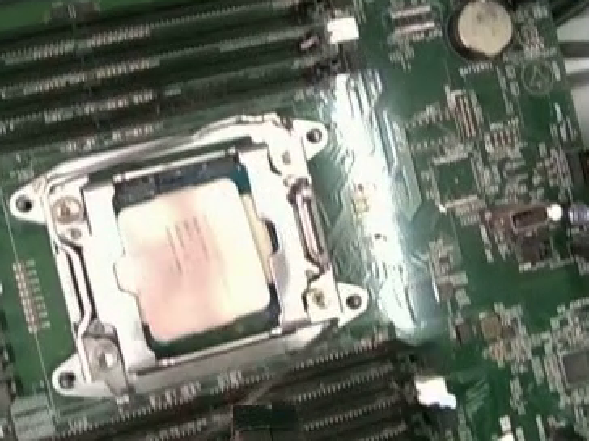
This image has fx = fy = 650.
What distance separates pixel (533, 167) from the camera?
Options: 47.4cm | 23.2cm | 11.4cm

23.2cm

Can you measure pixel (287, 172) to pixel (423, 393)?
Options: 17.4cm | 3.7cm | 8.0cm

8.0cm

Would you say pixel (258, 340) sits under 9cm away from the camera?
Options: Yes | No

No

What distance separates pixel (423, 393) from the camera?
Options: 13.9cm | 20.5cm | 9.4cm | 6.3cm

20.5cm

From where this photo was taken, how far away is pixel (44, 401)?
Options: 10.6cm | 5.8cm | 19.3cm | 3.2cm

19.3cm

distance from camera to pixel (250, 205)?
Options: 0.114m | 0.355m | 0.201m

0.201m

